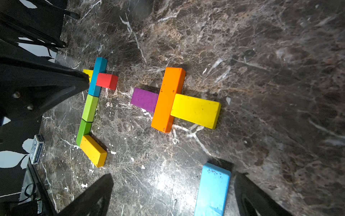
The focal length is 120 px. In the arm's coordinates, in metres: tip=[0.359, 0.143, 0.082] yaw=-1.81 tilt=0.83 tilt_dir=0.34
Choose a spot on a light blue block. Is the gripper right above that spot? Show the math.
Light blue block: pixel (212, 188)
Spot straight below the gripper: (200, 164)
Gap right in the image ~ 0.017 m
Gap up in the image ~ -0.020 m
Image right, in the arm's axes = (cos(yaw), sin(yaw)) = (cos(-1.81), sin(-1.81)) = (-0.237, -0.972)
Image up, in the arm's axes = (-sin(yaw), cos(yaw)) = (0.972, -0.237)
Move = gap right * image right + gap up * image up = 0.017 * (-0.237, -0.972) + (-0.020) * (0.972, -0.237) = (-0.023, -0.012) m
Target = tip + move = (0.359, 0.143) + (-0.023, -0.012) = (0.336, 0.131) m
Length of the move = sqrt((-0.023)**2 + (-0.012)**2) = 0.026 m
Lined up (within 0.02 m)? 0.026 >= 0.02, so no
